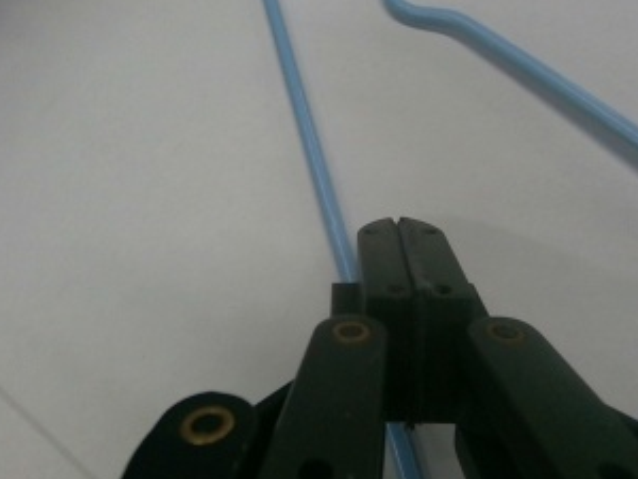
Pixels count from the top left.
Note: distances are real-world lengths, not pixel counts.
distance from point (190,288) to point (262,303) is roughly 0.8 inches
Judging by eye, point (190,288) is 5.0 inches from the camera.
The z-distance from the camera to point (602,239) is 4.0 inches.
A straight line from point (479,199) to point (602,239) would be 1.2 inches long.
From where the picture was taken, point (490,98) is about 4.7 inches away.
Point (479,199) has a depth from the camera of 4.4 inches.
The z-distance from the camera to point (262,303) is 4.7 inches.
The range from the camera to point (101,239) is 5.5 inches.
